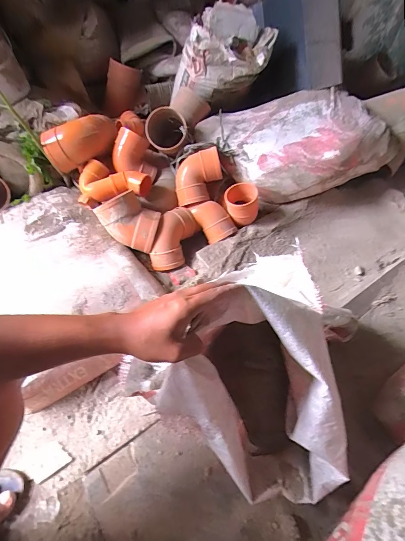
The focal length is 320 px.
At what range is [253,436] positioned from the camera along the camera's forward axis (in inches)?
24.48

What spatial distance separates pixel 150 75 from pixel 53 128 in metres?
0.509

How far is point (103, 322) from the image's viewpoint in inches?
14.55

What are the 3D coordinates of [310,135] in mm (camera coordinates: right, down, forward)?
(323, -405, 940)

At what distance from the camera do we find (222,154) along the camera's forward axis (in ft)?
3.009

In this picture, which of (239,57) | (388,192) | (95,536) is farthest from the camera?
(388,192)

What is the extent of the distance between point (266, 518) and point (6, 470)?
49.6cm

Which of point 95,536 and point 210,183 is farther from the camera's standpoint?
point 210,183

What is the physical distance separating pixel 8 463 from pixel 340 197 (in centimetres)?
111.2

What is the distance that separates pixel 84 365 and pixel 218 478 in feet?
1.135

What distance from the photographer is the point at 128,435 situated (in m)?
0.652

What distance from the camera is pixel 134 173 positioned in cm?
88.5

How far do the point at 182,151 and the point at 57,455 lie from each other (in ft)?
2.638

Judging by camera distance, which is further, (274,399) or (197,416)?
(274,399)

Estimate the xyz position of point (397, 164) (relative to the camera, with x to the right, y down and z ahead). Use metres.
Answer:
(0.676, -0.365, 1.091)

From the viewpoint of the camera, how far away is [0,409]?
1.237ft

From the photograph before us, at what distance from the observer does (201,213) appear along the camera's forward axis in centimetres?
89.3

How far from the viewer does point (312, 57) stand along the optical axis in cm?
103.1

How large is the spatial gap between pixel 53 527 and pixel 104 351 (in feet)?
1.519

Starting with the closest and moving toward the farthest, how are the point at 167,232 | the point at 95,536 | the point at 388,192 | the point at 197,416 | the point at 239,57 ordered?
1. the point at 197,416
2. the point at 95,536
3. the point at 167,232
4. the point at 239,57
5. the point at 388,192

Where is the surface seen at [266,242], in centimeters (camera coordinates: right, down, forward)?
(18.0, -8.0, 89.3)

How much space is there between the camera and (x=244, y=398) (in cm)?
63.9

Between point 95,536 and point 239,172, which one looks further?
point 239,172
